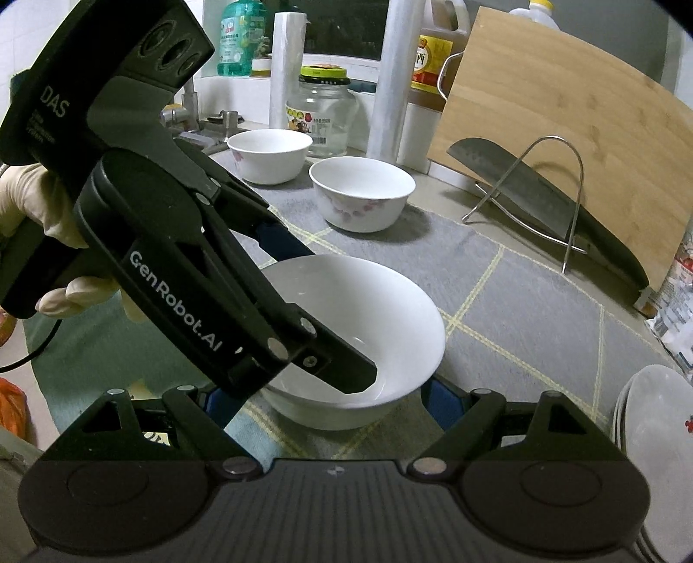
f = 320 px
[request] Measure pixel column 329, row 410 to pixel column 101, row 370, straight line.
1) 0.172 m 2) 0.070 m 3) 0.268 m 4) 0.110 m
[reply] 1)
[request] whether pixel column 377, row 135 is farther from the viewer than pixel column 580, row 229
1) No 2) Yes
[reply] 2)
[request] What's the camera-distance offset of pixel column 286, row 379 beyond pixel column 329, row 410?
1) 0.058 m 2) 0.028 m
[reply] 1)
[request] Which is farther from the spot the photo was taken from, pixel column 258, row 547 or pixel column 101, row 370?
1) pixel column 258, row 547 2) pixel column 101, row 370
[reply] 2)
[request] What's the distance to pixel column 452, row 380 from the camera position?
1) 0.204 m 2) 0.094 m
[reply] 1)
